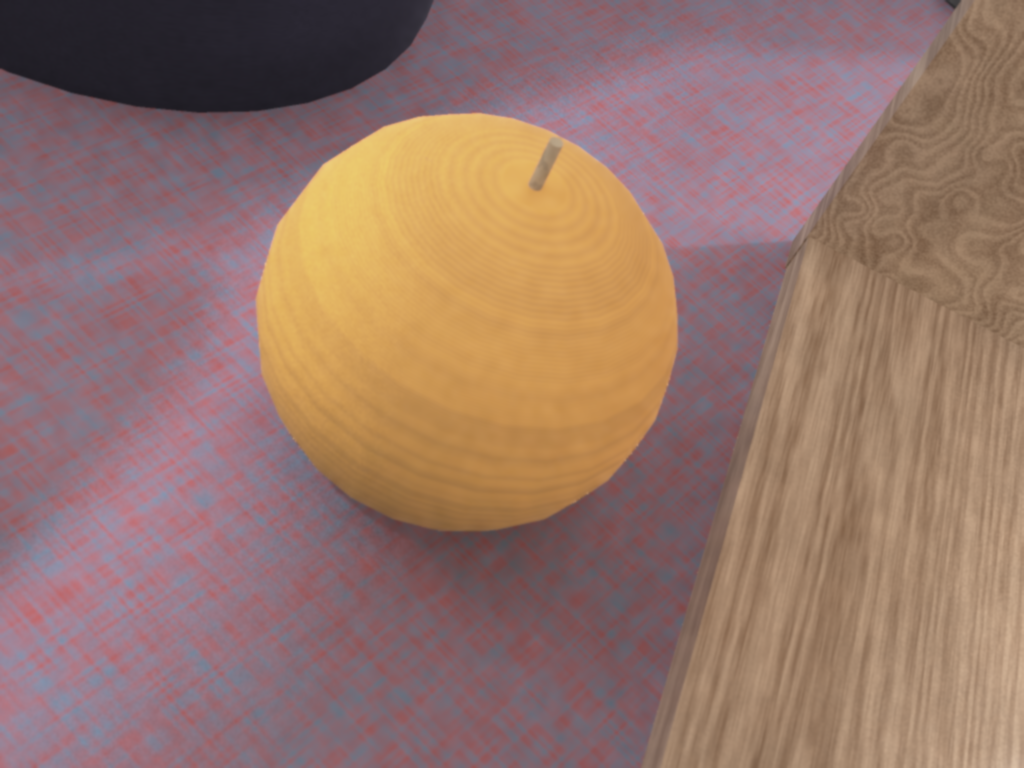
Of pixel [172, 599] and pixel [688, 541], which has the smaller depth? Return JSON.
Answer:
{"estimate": "pixel [172, 599]"}
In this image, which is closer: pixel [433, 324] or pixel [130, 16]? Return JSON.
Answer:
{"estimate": "pixel [433, 324]"}
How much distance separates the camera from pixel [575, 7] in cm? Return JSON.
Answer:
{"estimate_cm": 41.3}
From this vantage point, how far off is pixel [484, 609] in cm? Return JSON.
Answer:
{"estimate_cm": 27.0}
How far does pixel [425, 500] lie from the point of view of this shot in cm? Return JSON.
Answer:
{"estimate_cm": 24.3}
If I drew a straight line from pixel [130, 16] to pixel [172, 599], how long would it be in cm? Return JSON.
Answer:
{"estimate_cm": 13.2}
